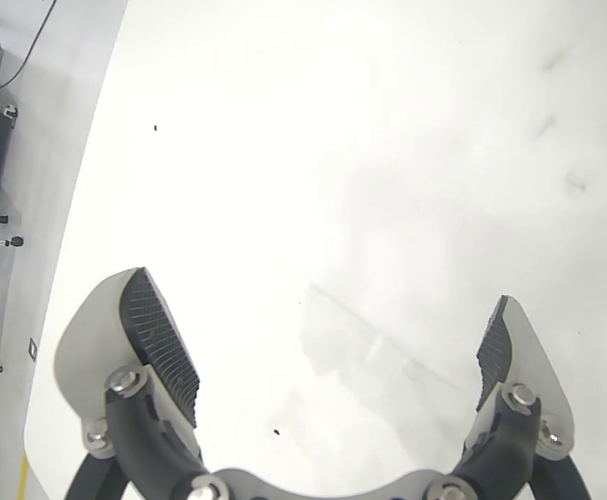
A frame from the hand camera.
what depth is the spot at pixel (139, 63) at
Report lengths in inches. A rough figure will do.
11 in
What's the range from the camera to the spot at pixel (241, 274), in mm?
213 mm
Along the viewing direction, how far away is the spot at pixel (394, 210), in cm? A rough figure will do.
16 cm
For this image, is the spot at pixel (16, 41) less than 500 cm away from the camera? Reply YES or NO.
YES
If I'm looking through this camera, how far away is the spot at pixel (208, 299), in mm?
229 mm
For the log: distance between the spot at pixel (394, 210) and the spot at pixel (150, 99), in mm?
217 mm
